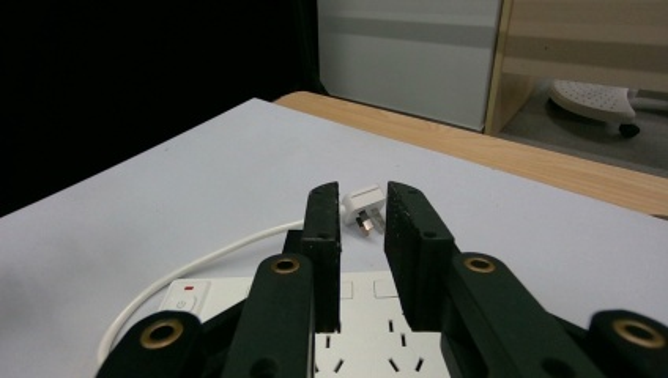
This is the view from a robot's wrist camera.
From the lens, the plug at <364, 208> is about 28.8 cm away.
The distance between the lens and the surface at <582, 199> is 30.2 cm.
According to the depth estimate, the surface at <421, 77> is 144.4 cm from the camera.
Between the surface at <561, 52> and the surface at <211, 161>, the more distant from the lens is the surface at <561, 52>.
